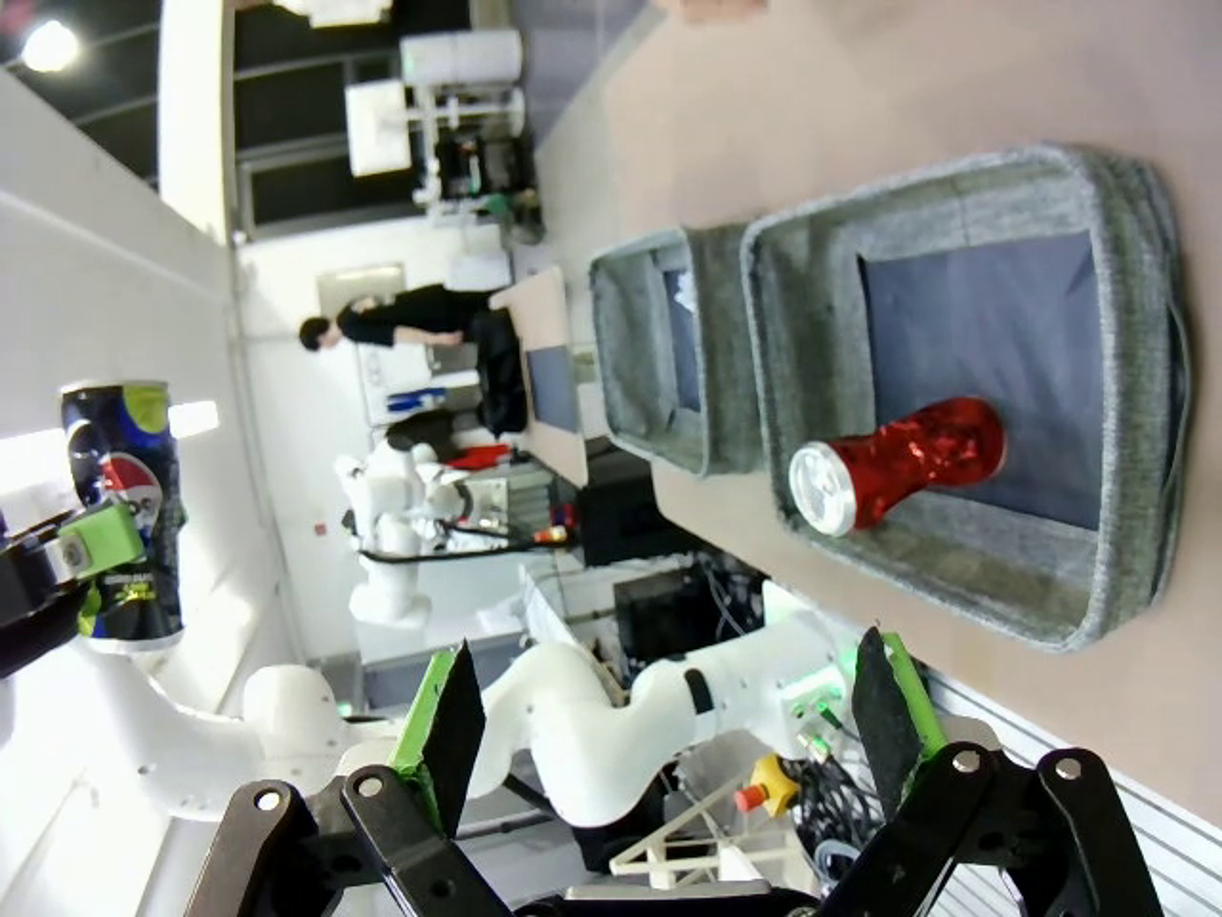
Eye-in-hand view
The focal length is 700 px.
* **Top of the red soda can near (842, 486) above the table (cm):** 13.0
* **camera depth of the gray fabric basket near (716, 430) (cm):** 57.3
